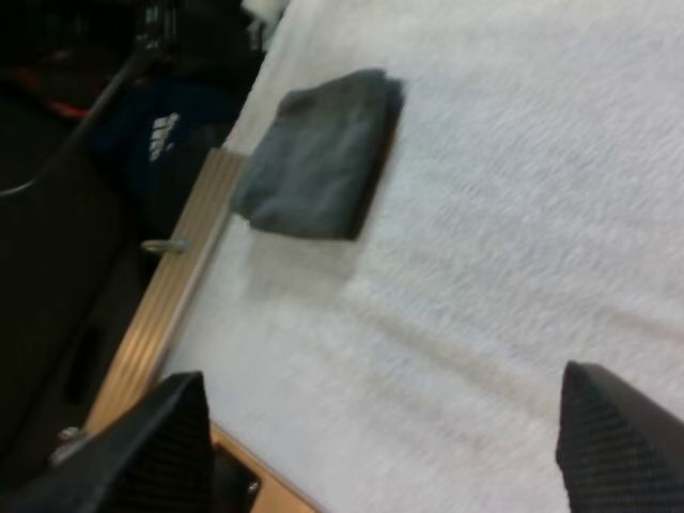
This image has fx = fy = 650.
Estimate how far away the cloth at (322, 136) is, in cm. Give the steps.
True size ≈ 14.7 cm
Endpoints: (284, 235), (346, 76)
Size in pixels = √((346 − 284)² + (235 − 76)²) = 171 px
Distance = focal length × true size ÷ size in pixels = 650 × 14.7 ÷ 171 = 55.9 cm
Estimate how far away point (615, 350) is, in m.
0.373
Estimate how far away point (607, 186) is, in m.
0.404
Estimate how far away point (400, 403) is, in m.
0.467
